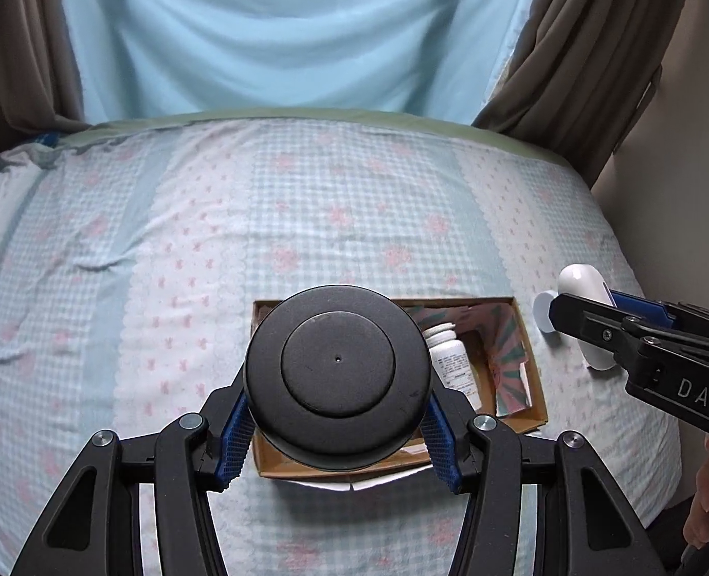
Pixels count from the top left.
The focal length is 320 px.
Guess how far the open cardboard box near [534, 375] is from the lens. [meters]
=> About 0.323 meters.
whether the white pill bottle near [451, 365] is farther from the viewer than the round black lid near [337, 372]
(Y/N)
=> Y
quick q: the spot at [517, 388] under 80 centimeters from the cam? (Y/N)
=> Y
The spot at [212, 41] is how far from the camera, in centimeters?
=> Somewhere near 59.6 centimeters.
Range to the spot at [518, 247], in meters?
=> About 0.540 meters.
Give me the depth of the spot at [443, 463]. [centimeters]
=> Roughly 7.0 centimeters.
